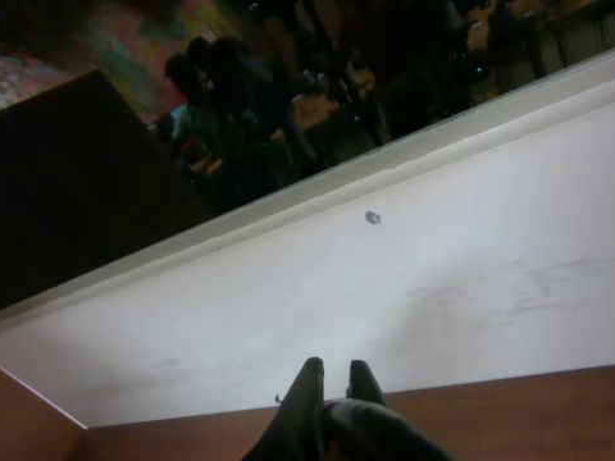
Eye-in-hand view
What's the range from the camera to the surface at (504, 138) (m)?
Approx. 0.402m.

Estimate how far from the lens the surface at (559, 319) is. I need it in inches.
Approx. 20.2in.

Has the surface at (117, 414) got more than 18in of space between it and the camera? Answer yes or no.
Yes.

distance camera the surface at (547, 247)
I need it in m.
Approx. 0.456m.

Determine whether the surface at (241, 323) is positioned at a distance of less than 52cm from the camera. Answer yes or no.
No.

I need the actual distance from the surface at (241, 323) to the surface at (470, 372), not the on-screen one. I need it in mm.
Approx. 373mm.

